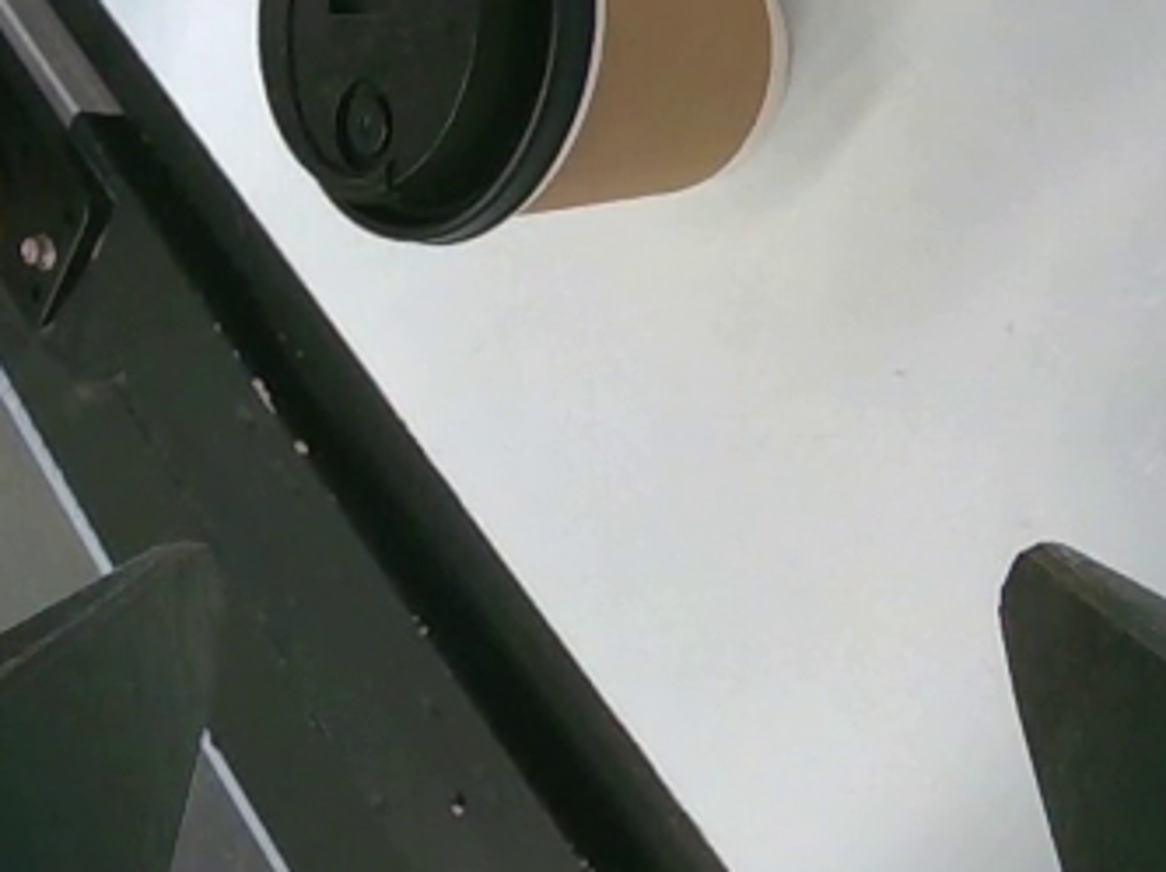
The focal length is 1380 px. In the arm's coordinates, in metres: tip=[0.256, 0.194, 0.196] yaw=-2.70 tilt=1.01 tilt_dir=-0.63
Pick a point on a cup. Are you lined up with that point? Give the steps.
Cup: pixel (505, 36)
Going straight down, the gripper lands at: (1131, 457)
Error right in the picture ≈ -0.081 m
Error up in the picture ≈ 0.081 m
Picture right, in the arm's axes = (cos(yaw), sin(yaw)) = (cos(-2.70), sin(-2.70)) = (-0.904, -0.427)
Picture up, in the arm's axes = (-sin(yaw), cos(yaw)) = (0.427, -0.904)
Move = error right · picture right + error up · picture up = -0.081 · (-0.904, -0.427) + 0.081 · (0.427, -0.904) = (0.108, -0.039) m
Goal = tip + move = (0.256, 0.194) + (0.108, -0.039) = (0.364, 0.155) m
Distance to move = √(0.108² + (-0.039)²) = 0.115 m
Lined up (within 0.02 m)? 0.115 ≥ 0.02, so no
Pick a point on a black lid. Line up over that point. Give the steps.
Black lid: pixel (428, 12)
Going straight down, the gripper lands at: (1131, 457)
Error right in the picture ≈ -0.098 m
Error up in the picture ≈ 0.087 m
Picture right, in the arm's axes = (cos(yaw), sin(yaw)) = (cos(-2.70), sin(-2.70)) = (-0.904, -0.427)
Picture up, in the arm's axes = (-sin(yaw), cos(yaw)) = (0.427, -0.904)
Move = error right · picture right + error up · picture up = -0.098 · (-0.904, -0.427) + 0.087 · (0.427, -0.904) = (0.126, -0.037) m
Goal = tip + move = (0.256, 0.194) + (0.126, -0.037) = (0.382, 0.157) m
Distance to move = √(0.126² + (-0.037)²) = 0.131 m
Already lined up (within 0.02 m)? 0.131 ≥ 0.02, so no
